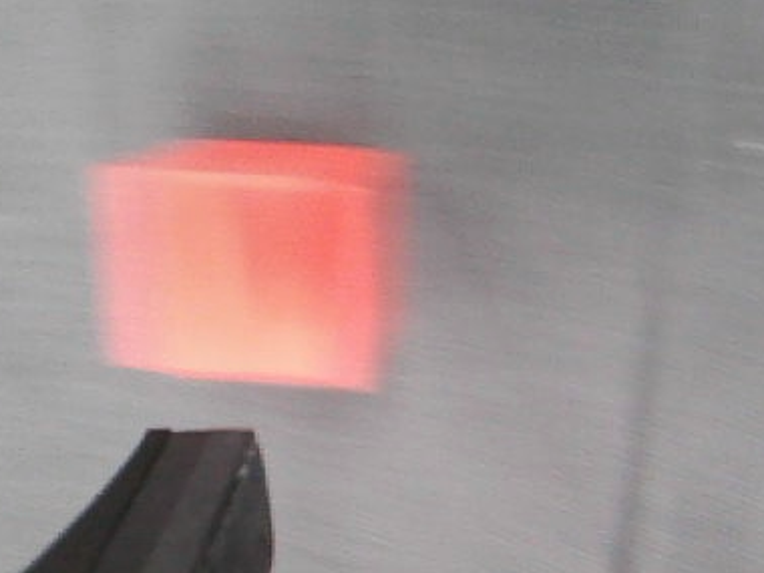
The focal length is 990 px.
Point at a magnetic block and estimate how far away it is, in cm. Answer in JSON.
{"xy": [246, 254], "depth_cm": 16.0}
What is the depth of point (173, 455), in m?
0.107
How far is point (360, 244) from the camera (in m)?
0.161
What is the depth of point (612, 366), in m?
0.196
